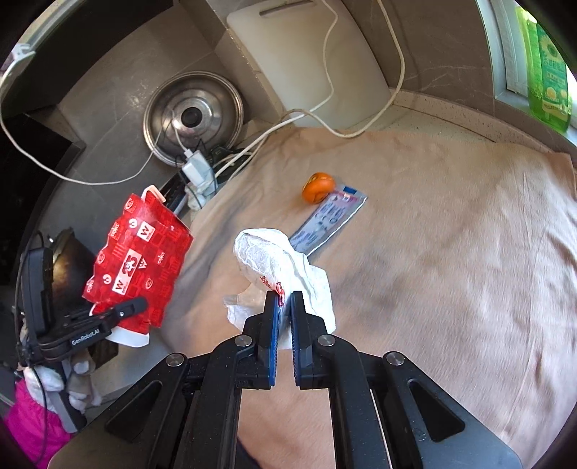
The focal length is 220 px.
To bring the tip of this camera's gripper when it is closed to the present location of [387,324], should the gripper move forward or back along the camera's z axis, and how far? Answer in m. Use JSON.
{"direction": "forward", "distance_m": 0.041}

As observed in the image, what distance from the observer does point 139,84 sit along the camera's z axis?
0.43 meters

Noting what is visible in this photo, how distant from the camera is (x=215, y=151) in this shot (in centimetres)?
58.3

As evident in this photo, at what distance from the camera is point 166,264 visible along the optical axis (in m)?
0.25

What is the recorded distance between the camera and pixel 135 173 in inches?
22.97

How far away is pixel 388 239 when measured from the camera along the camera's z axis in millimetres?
231

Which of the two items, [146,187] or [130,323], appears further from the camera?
[146,187]

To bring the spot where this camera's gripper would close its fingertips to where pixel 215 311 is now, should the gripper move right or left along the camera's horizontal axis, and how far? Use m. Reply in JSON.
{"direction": "left", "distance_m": 0.093}

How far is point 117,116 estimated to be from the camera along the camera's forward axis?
44.7cm

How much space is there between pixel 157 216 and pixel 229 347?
21.9cm

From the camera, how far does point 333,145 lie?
392 millimetres

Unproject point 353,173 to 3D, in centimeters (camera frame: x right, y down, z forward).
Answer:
(10.6, -10.3, 32.5)

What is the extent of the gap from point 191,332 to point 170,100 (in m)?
0.60

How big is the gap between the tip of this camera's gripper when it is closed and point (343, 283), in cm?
11.2

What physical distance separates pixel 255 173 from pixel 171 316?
316 millimetres

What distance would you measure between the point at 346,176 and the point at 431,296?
22.7 cm

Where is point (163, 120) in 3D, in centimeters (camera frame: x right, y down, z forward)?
(-35.0, -34.1, 49.9)

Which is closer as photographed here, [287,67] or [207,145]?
[287,67]

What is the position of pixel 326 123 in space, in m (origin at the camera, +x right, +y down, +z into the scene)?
(0.089, -0.248, 0.422)

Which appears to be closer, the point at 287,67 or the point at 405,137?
the point at 405,137

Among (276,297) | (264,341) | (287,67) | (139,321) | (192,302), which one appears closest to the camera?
(264,341)

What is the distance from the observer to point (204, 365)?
6.9 cm

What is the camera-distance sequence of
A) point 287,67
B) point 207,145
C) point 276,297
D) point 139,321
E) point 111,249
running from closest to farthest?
point 276,297, point 111,249, point 139,321, point 287,67, point 207,145

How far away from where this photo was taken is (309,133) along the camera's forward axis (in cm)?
40.8

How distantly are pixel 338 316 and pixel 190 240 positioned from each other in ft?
0.67

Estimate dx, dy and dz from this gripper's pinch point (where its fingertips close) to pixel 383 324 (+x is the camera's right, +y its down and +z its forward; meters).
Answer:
(0.085, 0.038, 0.043)

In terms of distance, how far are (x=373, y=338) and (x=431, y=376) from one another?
65 millimetres
